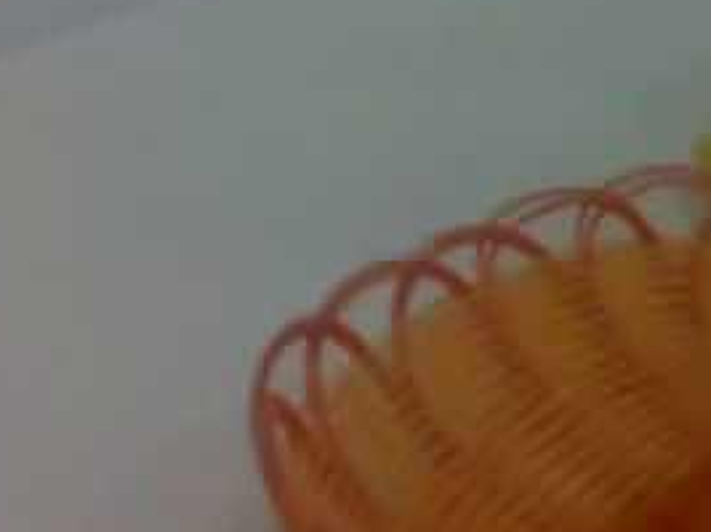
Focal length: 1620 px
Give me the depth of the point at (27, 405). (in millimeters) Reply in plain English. Its depth is about 417 mm.
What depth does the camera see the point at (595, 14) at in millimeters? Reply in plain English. Looks like 680 mm.
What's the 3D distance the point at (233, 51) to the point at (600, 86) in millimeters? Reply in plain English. Close to 148 mm.
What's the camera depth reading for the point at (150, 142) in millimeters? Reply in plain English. It's 567 mm away.
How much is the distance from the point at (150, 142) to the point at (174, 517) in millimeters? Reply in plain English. Somewhere around 220 mm.
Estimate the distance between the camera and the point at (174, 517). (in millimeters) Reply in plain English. 373 mm, roughly.
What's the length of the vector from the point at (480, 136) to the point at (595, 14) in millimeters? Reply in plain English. Approximately 144 mm.
